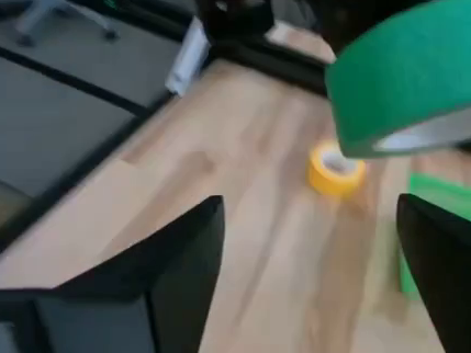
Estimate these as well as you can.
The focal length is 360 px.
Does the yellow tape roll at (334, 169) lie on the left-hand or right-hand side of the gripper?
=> right
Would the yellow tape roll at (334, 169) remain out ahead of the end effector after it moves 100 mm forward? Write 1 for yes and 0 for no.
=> 1
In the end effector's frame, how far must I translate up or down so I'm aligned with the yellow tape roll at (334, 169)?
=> down: 94 mm
